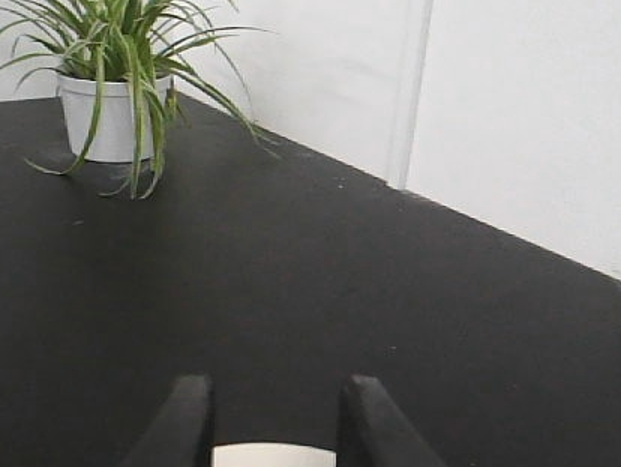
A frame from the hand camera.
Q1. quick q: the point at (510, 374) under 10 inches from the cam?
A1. Nope.

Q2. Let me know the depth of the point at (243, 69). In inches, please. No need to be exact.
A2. That's 56 inches.

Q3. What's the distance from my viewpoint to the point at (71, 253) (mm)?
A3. Approximately 844 millimeters.

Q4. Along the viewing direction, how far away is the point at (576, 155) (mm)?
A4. Roughly 906 millimeters from the viewpoint.

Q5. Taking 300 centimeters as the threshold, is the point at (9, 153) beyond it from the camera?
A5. Nope.

